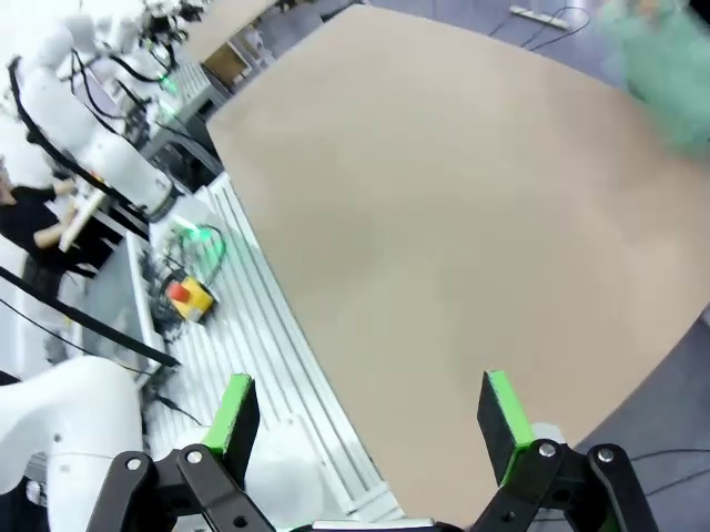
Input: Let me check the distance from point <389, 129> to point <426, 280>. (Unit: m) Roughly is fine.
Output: Approximately 0.31 m.
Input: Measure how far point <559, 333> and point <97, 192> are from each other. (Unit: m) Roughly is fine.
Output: It's about 2.28 m.
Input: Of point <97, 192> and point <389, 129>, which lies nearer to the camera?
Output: Point <389, 129>.
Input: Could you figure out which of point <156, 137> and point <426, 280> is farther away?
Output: Point <156, 137> is deeper.
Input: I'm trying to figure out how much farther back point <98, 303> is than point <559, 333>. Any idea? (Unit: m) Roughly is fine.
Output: Point <98, 303> is 0.75 m farther back.
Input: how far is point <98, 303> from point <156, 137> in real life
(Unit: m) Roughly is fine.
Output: Just about 1.05 m.
